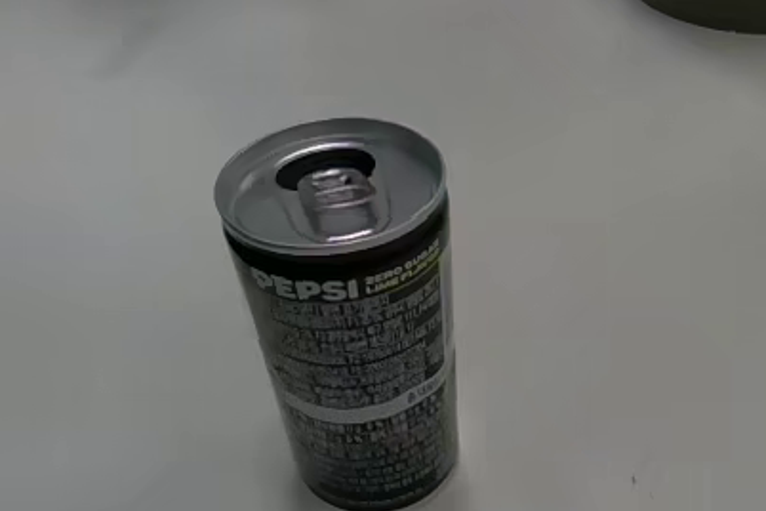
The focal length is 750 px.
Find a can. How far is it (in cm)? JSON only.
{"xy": [349, 311], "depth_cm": 16.3}
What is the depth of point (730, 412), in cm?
24.7
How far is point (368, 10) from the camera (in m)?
0.477
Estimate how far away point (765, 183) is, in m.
0.343
